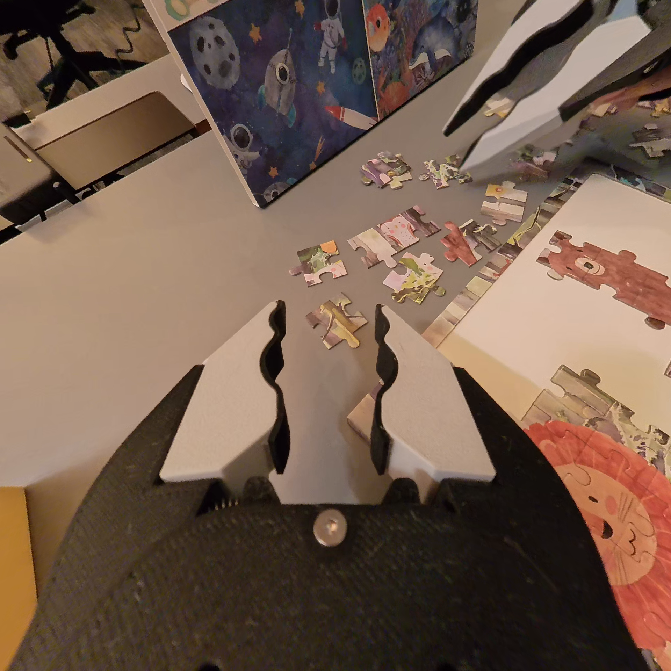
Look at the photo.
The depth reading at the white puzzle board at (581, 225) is 21 cm.
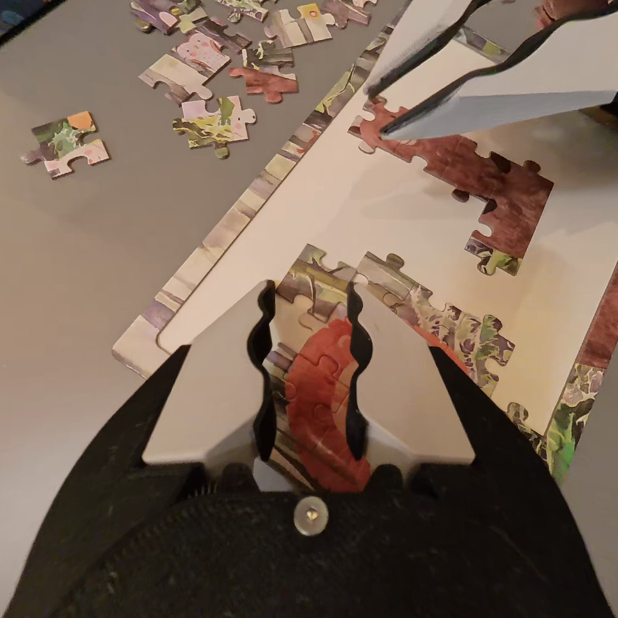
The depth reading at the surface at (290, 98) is 19 cm.
